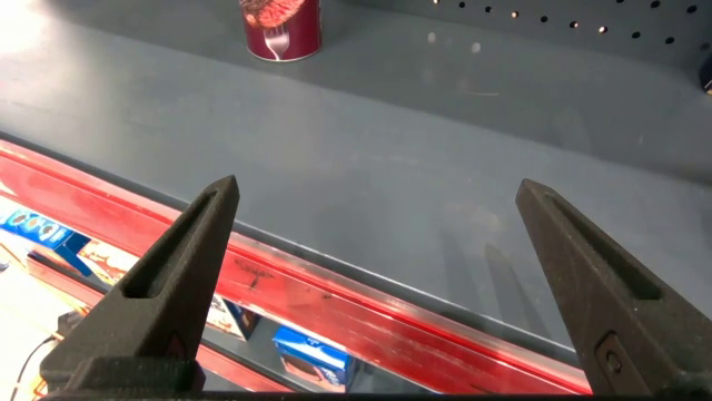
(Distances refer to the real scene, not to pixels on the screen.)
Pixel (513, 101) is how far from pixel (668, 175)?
10.3 centimeters
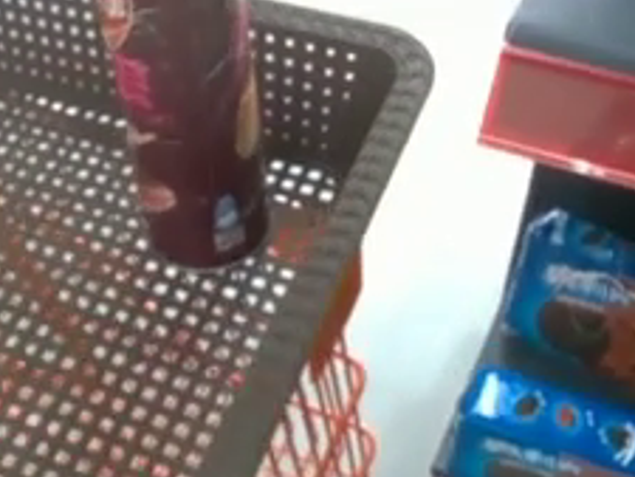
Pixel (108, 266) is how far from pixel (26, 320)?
4.9 centimeters
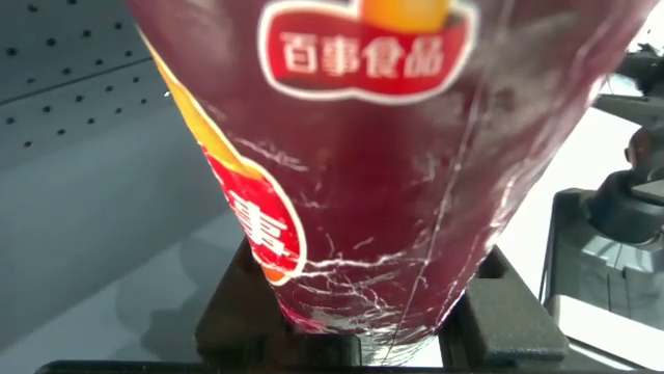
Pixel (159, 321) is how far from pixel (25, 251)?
10.4 centimeters
